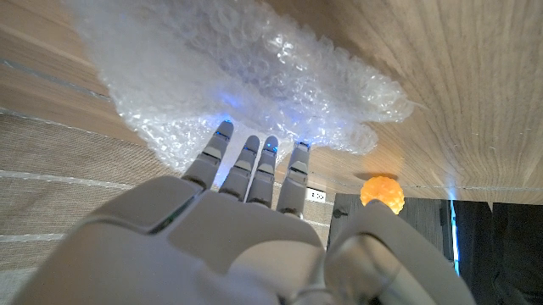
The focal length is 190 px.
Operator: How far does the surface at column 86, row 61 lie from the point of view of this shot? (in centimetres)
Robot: 17.2 cm
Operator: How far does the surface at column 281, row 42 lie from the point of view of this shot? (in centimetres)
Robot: 10.7 cm
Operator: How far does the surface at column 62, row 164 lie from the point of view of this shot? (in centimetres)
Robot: 39.7 cm
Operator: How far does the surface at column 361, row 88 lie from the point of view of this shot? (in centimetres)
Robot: 12.9 cm
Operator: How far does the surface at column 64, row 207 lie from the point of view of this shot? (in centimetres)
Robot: 39.7 cm
